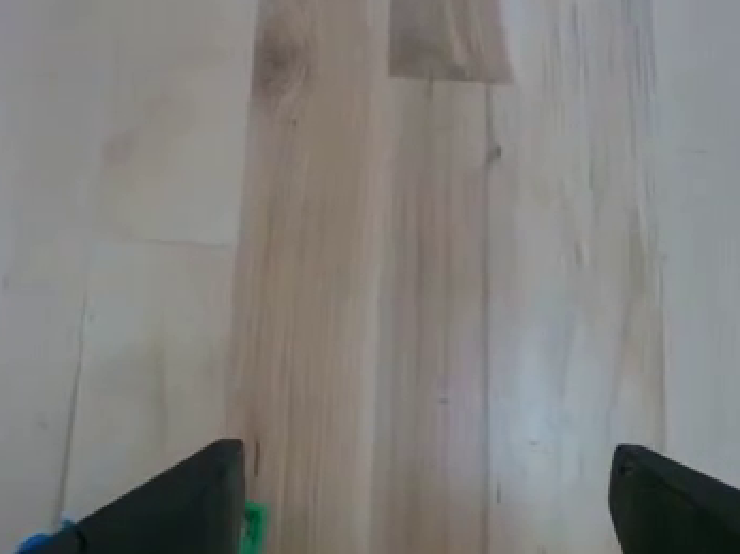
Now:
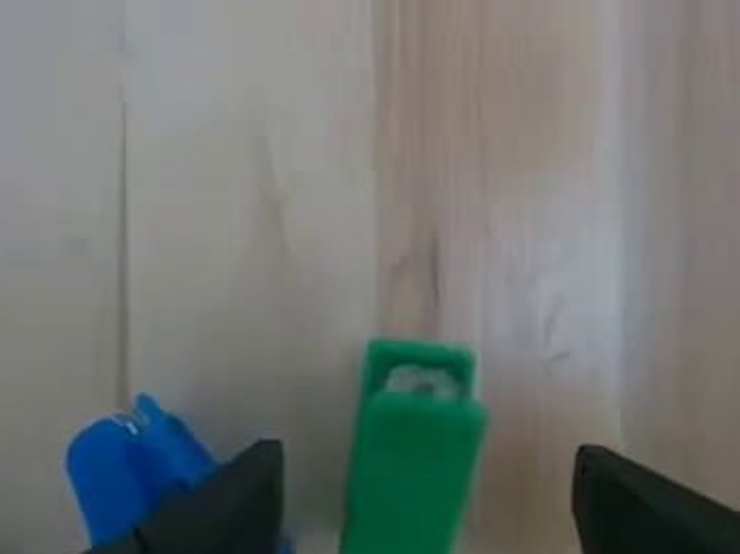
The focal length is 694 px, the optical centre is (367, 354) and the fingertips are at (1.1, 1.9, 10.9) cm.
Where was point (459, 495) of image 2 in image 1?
out of view
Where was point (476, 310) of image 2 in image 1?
[281, 477]
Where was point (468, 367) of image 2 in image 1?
[261, 512]
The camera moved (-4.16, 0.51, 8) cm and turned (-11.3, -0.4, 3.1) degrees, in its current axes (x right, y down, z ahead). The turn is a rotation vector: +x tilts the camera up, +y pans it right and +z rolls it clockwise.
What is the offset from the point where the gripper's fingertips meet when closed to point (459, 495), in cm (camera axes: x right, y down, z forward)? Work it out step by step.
Same point in image 1: out of view, so can't triangulate
Estimated depth: about 10.2 cm
Right of the camera = (x - centre x) * depth / focal length = (459 - 367) * 10.2 / 694 = 1.4 cm
Down from the camera = (y - centre y) * depth / focal length = (495 - 354) * 10.2 / 694 = 2.1 cm
Offset = (right, down, depth) - fingertips = (1.4, 2.1, 10.2) - (1.1, 1.9, 10.9) = (0.3, 0.2, -0.7) cm
Would closing now pinch that exact spot? yes
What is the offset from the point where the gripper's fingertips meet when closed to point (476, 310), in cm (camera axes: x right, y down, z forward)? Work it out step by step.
Same point in image 1: (281, 477)
Lens distortion: small
Corrected for the turn = (281, 477) rotated by (11.3, 0.4, -3.1) degrees = (290, 343)
Parallax in x = 290 - 476 = -186 px
Pixels from centre = 290 - 367 = -77 px
Depth = (focal length * move right - pixels from centre * move ahead) / parallax = (694 * (-4.16) - (-77) * 8) / (-186) = (-2887.04 - (-616)) / (-186) = -2271.04 / (-186) = 12.2 cm
Right of the camera = (x - centre x) * depth / focal length = (476 - 367) * 12.2 / 694 = 1.9 cm
Down from the camera = (y - centre y) * depth / focal length = (310 - 354) * 12.2 / 694 = -0.8 cm
Offset = (right, down, depth) - fingertips = (1.9, -0.8, 12.2) - (1.1, 1.9, 10.9) = (0.8, -2.7, 1.3) cm
Would closing now pinch that exact spot? no
